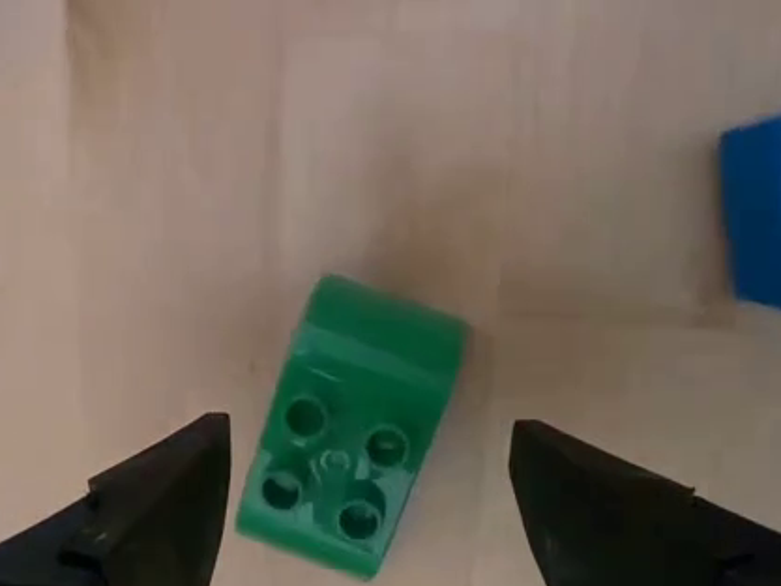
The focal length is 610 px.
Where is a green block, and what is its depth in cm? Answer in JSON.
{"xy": [368, 375], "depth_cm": 11.2}
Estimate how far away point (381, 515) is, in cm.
11.5
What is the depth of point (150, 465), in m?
0.082
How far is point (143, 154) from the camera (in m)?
0.128
